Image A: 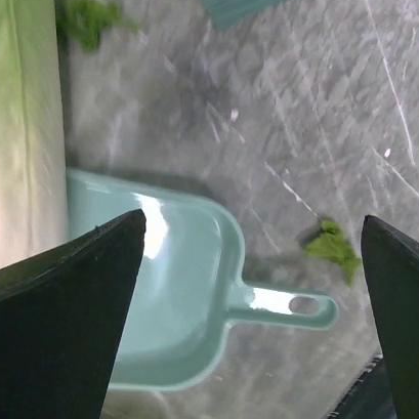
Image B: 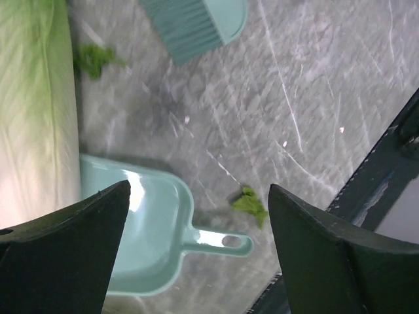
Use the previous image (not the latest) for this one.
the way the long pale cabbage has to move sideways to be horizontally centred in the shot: right.
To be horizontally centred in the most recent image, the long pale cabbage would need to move right.
